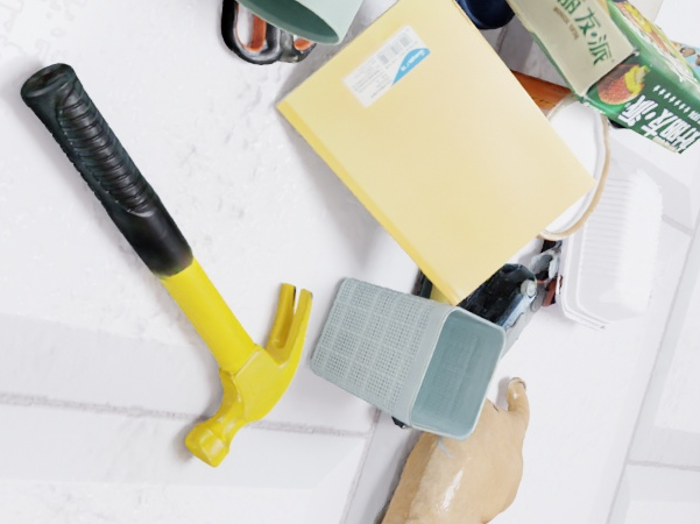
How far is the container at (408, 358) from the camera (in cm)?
81.1
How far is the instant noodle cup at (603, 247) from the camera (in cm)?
105.6
